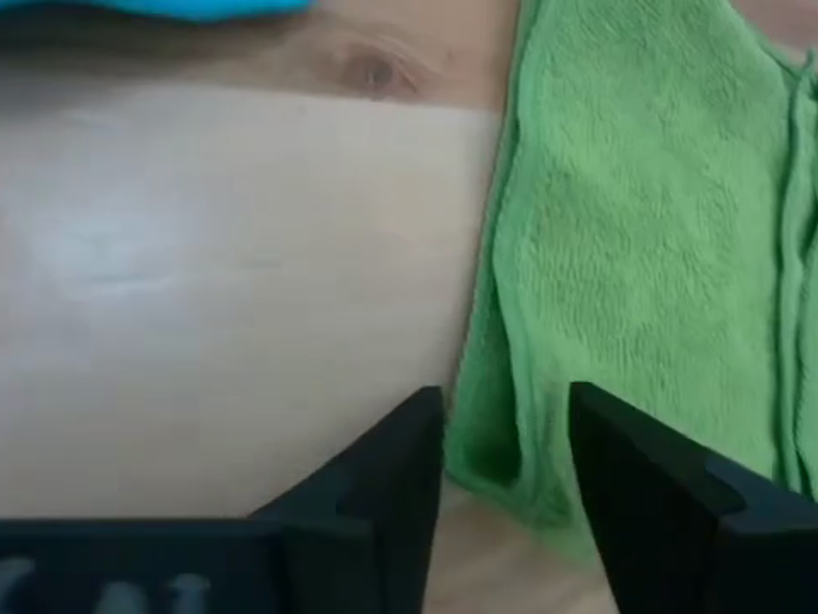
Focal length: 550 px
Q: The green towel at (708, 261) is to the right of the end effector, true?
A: yep
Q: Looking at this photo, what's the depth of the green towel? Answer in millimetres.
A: 168
